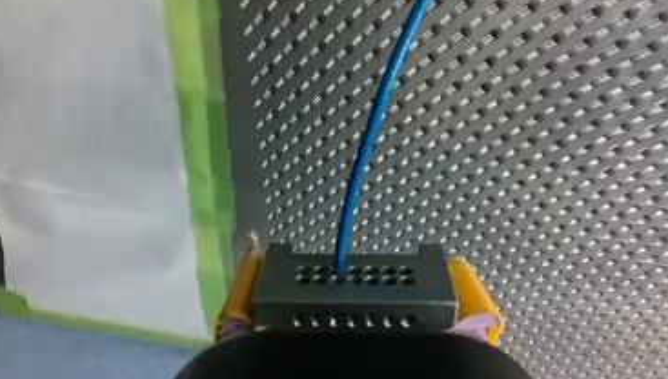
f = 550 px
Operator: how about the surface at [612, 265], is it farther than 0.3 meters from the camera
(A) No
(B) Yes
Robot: (B)
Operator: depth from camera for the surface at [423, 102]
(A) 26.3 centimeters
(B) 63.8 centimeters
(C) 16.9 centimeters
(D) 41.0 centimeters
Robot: (D)
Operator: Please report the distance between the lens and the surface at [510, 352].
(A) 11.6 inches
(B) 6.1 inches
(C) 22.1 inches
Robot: (C)
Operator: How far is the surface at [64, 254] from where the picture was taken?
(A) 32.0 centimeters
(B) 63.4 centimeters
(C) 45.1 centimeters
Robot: (B)
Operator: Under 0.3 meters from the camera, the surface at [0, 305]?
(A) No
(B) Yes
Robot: (A)
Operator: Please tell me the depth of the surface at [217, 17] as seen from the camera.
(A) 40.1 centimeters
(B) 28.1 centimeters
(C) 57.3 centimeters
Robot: (A)
